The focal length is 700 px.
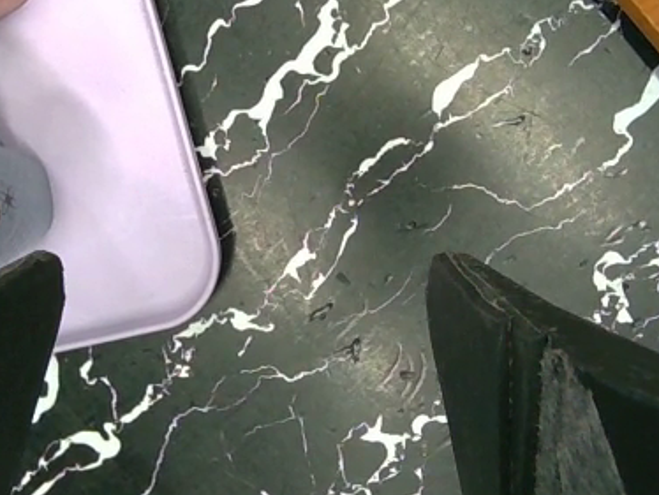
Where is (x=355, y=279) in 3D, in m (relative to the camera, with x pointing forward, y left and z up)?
(0.313, -0.011, -0.014)

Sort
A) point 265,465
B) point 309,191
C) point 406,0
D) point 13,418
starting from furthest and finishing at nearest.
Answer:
1. point 265,465
2. point 309,191
3. point 406,0
4. point 13,418

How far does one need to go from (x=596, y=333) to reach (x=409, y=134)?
0.20 meters

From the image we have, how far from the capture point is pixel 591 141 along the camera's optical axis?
0.948ft

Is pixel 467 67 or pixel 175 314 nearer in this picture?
pixel 467 67

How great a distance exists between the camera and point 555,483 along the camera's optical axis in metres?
0.09

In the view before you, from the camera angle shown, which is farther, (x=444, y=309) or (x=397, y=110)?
(x=397, y=110)

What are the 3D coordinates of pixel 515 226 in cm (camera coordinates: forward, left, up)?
(30.0, -7.8, 0.9)

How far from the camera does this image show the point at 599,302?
302mm

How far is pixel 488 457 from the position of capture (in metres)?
0.12

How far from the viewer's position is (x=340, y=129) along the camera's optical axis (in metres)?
0.30

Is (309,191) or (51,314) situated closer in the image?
(51,314)

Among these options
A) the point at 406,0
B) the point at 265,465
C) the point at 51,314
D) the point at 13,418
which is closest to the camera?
the point at 13,418

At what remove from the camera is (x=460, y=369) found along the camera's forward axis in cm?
12.9

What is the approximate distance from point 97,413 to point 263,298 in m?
0.10

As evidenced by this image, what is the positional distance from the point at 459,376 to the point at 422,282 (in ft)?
0.59

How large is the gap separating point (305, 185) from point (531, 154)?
96 millimetres

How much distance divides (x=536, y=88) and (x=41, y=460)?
298 mm

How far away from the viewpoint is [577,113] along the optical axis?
0.942ft

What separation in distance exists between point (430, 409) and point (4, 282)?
0.24m

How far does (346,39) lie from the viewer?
0.29 metres

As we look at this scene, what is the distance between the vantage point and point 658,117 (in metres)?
0.28

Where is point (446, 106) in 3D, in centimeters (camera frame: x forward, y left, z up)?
(29.3, -4.9, 6.0)
